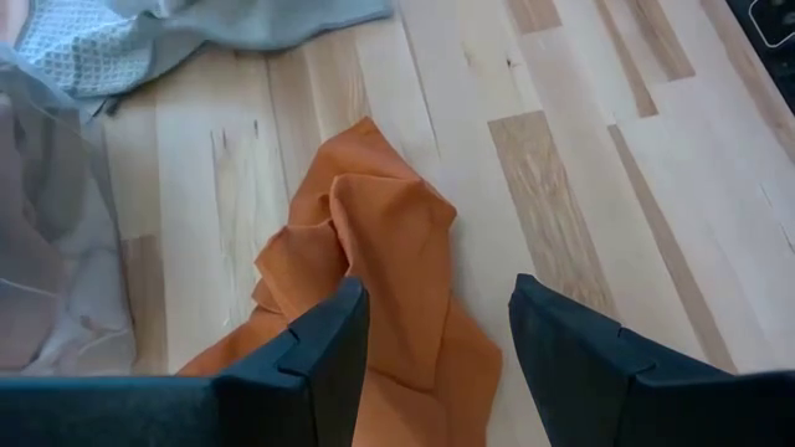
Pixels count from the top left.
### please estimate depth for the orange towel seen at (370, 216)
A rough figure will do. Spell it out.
twenty-two centimetres

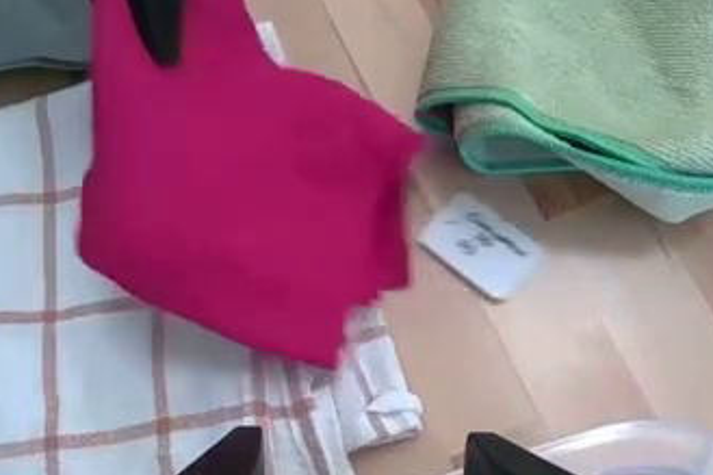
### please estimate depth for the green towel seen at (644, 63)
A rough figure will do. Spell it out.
thirty centimetres

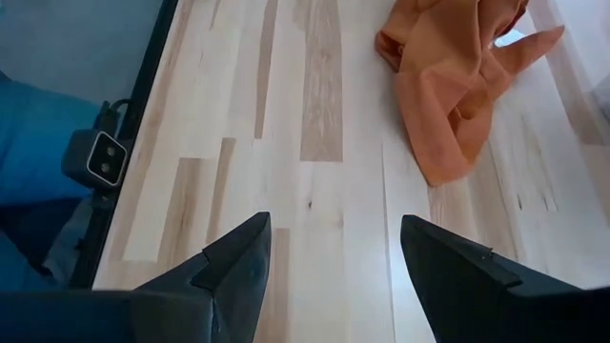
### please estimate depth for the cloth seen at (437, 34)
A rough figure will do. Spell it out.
thirty-three centimetres

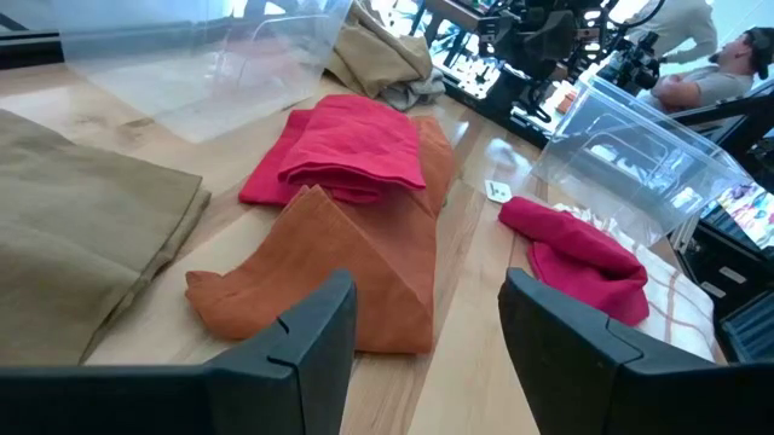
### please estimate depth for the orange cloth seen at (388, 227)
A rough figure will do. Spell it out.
thirty-one centimetres

